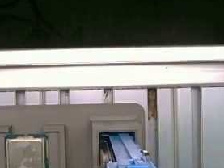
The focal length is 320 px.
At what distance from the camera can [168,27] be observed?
3.782 feet

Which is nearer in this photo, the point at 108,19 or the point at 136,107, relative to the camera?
the point at 136,107

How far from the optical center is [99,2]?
1129 millimetres

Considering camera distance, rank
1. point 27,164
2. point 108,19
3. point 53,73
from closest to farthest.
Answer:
point 27,164
point 53,73
point 108,19

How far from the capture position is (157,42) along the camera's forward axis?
1151 millimetres

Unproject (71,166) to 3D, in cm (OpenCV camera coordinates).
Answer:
(-3.6, 7.3, 27.9)

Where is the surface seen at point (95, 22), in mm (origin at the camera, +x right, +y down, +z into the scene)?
(-58, -215, 1129)

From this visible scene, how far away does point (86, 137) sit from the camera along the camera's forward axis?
281mm

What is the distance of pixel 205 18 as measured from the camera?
1.163 meters

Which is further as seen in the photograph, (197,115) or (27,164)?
(197,115)

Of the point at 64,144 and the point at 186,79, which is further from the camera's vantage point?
the point at 186,79

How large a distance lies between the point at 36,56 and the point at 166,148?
0.476ft

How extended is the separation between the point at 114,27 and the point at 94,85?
86.9cm

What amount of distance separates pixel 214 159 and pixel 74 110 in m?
0.136

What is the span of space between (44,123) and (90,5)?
90.4cm

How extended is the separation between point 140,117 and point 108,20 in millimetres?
885

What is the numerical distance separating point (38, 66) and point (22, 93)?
0.028 meters

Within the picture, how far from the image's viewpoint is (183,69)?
29.6 centimetres

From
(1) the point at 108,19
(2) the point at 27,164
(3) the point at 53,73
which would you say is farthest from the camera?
(1) the point at 108,19

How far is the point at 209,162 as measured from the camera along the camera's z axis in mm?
298

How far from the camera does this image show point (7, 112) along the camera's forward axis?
0.277 meters

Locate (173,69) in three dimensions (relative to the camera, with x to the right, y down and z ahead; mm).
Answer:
(56, -14, 296)

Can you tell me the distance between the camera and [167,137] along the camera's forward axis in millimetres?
295
